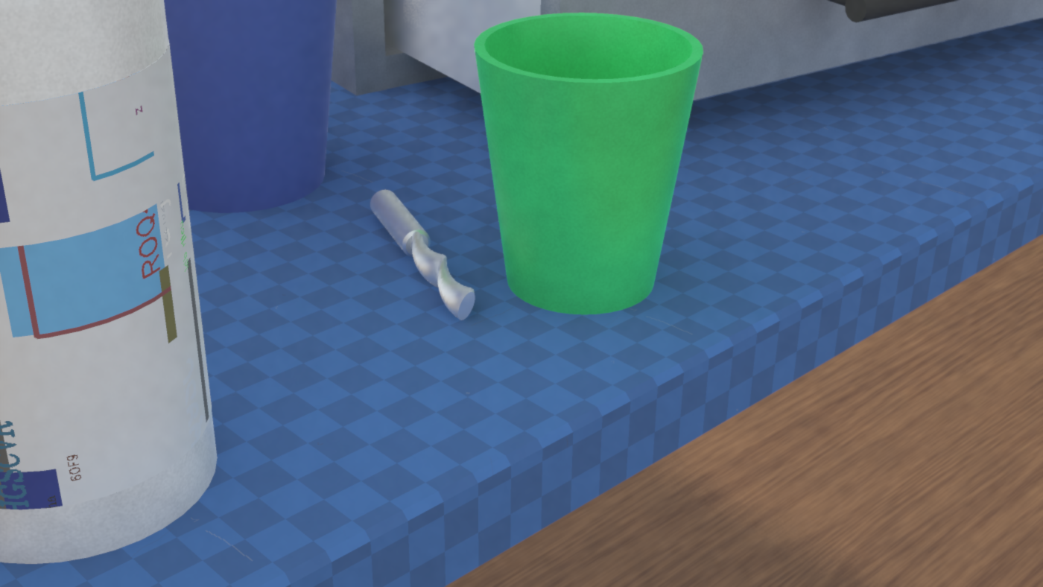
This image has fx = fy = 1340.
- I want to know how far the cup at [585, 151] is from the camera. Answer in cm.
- 37.1 centimeters
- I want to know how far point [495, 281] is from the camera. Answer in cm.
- 42.2 centimeters
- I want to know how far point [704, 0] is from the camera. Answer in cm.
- 50.5 centimeters
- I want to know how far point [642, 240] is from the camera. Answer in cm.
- 39.5 centimeters
